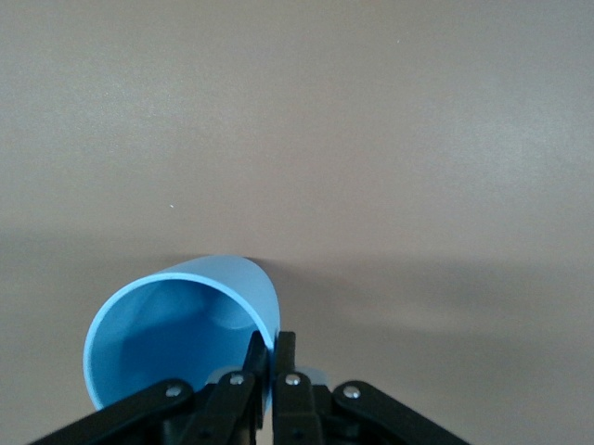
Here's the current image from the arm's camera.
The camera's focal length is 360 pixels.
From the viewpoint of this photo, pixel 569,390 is 25.5 centimeters away.
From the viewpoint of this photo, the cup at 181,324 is 21.3 centimeters away.
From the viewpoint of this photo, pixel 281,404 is 10.3 centimeters away.
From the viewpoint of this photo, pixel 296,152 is 23.6 centimeters away.
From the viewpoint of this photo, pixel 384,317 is 24.9 centimeters away.
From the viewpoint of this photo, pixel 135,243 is 24.2 centimeters away.
